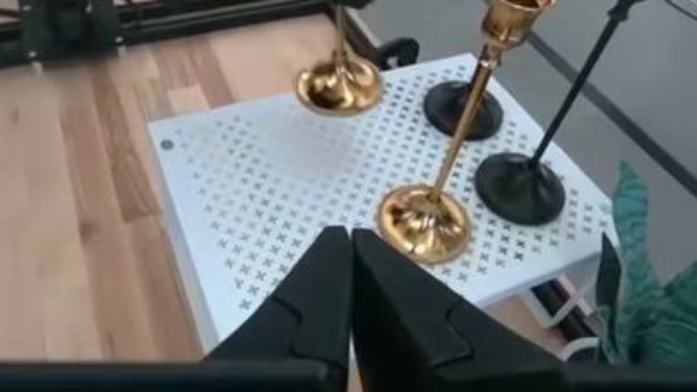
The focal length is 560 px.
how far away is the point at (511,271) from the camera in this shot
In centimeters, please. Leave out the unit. 40.0
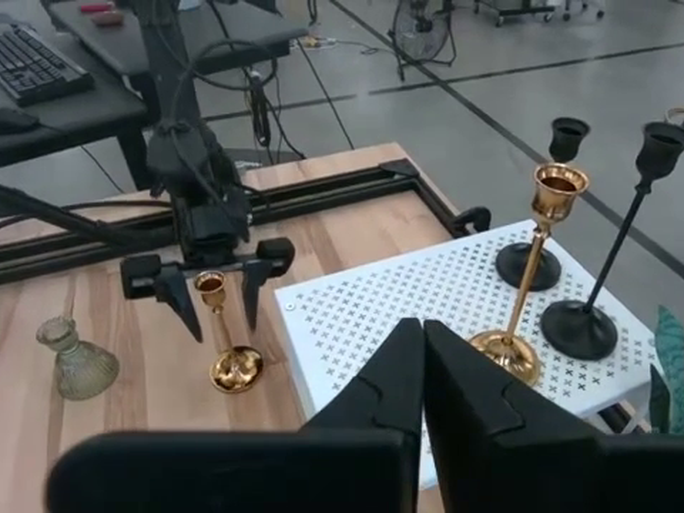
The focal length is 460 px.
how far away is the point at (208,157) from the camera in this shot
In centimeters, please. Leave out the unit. 52.9
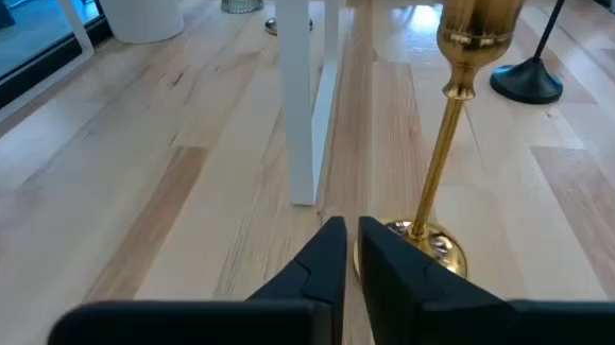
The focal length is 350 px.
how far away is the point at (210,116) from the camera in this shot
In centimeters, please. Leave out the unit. 33.0
